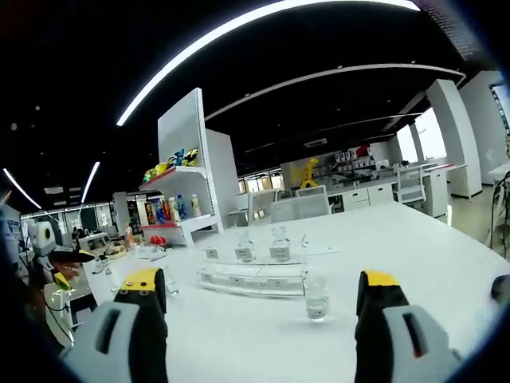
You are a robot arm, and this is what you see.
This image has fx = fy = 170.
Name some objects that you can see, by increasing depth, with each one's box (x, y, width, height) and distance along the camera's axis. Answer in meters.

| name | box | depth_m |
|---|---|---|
| clear glass bottle | [303, 272, 27, 50] | 0.234 |
| clear glass bottle | [163, 266, 16, 30] | 0.405 |
| clear glass bottle | [272, 226, 18, 21] | 0.416 |
| clear glass bottle | [235, 230, 19, 33] | 0.442 |
| white office chair | [270, 194, 61, 29] | 1.232 |
| red packaged item | [145, 201, 10, 24] | 1.305 |
| red packaged item | [163, 200, 8, 22] | 1.318 |
| white office chair | [248, 189, 30, 36] | 1.739 |
| white cabinet | [367, 184, 27, 22] | 1.968 |
| white cabinet | [344, 199, 27, 12] | 2.126 |
| white cabinet | [342, 188, 26, 16] | 2.128 |
| white office chair | [296, 185, 37, 29] | 2.260 |
| yellow robot figure | [300, 158, 19, 31] | 2.694 |
| white shelf unit | [139, 89, 99, 157] | 3.279 |

